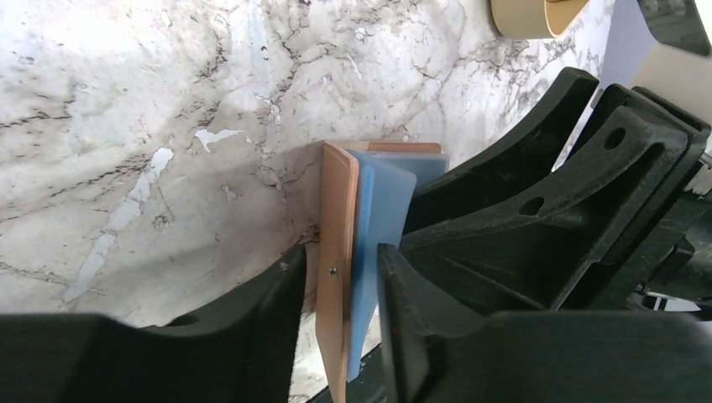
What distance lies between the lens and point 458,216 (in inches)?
7.61

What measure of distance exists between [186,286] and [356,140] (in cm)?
11.5

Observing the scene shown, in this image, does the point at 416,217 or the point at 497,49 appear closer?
the point at 416,217

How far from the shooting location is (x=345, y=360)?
16.1cm

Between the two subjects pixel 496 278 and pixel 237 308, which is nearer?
pixel 237 308

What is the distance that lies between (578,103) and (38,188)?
20.7 centimetres

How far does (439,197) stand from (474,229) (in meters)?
0.05

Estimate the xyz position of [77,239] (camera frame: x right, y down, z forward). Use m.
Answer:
(-0.097, 0.011, 0.124)

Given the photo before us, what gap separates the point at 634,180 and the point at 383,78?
14.1cm

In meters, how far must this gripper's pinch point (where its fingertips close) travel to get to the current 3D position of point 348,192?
0.03

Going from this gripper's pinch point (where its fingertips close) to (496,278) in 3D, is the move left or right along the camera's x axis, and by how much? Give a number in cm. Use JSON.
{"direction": "right", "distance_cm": 6.6}

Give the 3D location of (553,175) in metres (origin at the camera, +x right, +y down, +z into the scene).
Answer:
(0.070, -0.011, 0.131)

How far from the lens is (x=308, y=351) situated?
0.731ft

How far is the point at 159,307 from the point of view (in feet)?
0.49

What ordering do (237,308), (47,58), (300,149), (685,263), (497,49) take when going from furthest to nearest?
(497,49), (300,149), (685,263), (47,58), (237,308)

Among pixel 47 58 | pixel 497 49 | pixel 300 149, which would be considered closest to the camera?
pixel 47 58

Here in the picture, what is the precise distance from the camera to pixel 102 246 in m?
0.13

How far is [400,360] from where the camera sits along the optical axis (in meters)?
0.09

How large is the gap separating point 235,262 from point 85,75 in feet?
0.30

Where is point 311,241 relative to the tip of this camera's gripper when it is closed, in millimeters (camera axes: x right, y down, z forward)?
(-19, 1, 54)

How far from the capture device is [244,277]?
6.96 inches

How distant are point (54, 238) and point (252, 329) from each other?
93 millimetres

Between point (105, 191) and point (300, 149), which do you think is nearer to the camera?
point (105, 191)

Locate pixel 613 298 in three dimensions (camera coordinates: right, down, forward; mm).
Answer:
(98, 36, 140)

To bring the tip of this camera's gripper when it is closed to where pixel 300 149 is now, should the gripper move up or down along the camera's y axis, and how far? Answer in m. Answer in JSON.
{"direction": "up", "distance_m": 0.047}

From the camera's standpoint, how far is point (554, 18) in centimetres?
30.6

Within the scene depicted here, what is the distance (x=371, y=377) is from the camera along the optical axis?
0.28 meters
